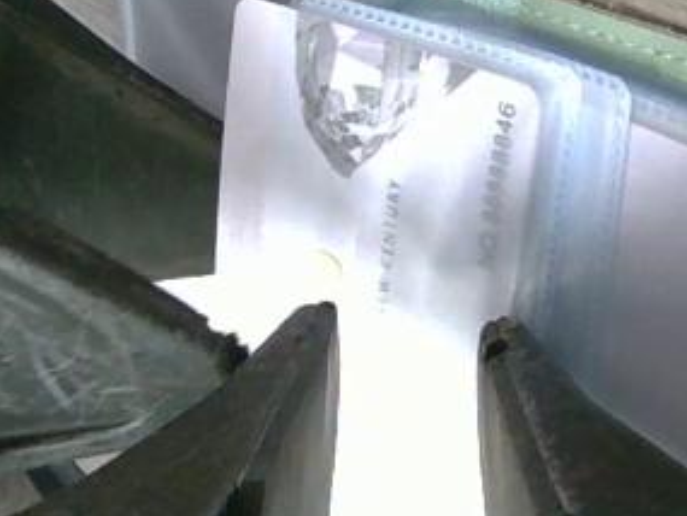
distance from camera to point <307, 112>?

about 16.2 centimeters

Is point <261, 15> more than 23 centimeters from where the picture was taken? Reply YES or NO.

NO

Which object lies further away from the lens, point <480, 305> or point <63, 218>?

point <63, 218>

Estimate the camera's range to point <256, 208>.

about 17.5 centimeters

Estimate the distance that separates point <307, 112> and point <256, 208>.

about 2.1 centimeters

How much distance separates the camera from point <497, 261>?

about 14.8 centimeters

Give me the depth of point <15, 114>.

about 17.5 centimeters

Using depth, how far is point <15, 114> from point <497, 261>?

about 8.4 centimeters

